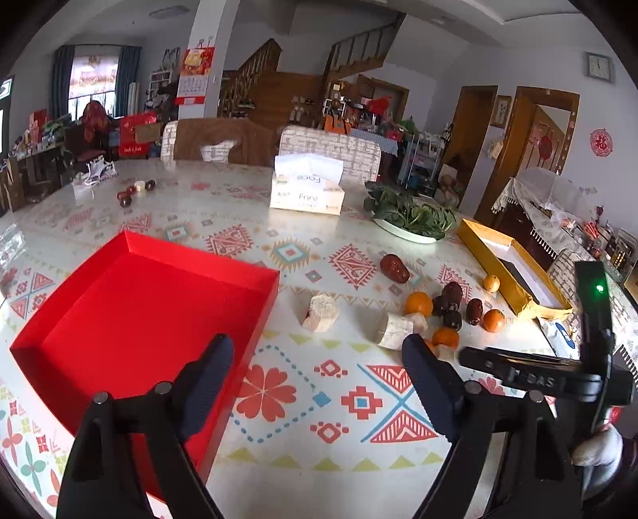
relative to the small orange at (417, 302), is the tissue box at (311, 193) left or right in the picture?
left
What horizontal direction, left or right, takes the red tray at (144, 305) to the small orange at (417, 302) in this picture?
right
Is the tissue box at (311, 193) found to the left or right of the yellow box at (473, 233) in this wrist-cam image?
left
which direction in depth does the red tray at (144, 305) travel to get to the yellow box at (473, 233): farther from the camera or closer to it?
farther
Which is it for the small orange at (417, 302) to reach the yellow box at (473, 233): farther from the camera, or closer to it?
farther
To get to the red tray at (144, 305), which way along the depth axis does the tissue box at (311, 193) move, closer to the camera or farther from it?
closer
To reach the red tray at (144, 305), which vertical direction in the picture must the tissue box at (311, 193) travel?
down
